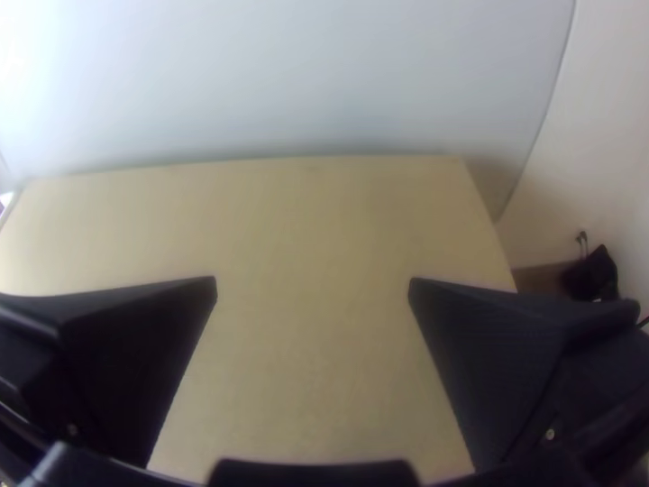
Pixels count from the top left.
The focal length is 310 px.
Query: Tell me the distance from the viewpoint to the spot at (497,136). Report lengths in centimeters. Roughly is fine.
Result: 67
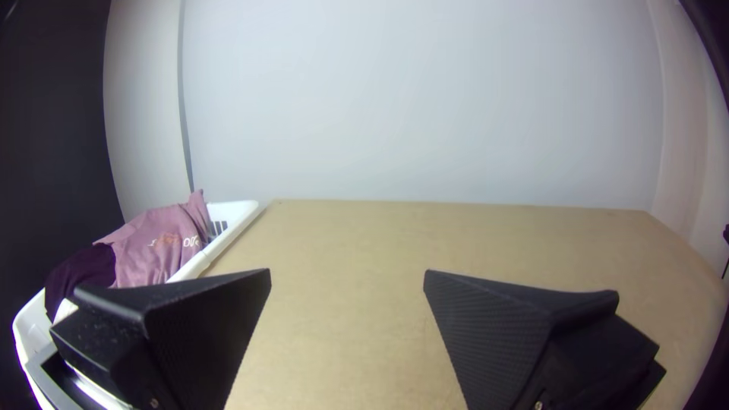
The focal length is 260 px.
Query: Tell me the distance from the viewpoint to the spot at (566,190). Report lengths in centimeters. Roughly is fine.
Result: 58
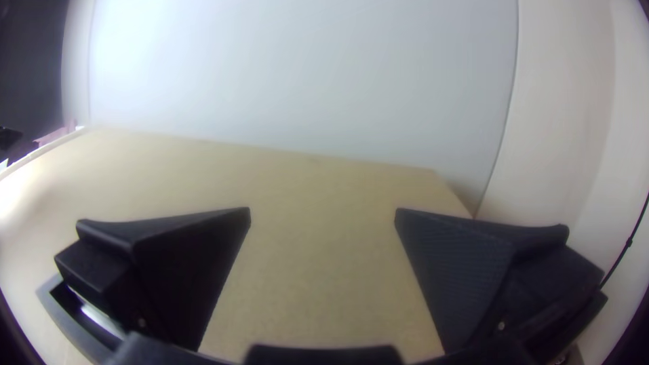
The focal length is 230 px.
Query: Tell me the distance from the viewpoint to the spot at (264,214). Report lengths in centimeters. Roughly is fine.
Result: 33
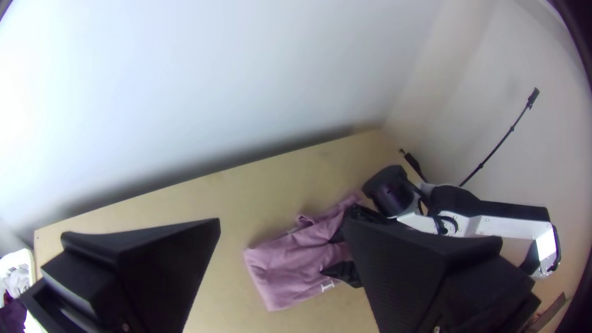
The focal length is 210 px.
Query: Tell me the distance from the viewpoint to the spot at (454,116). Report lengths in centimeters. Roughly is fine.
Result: 120
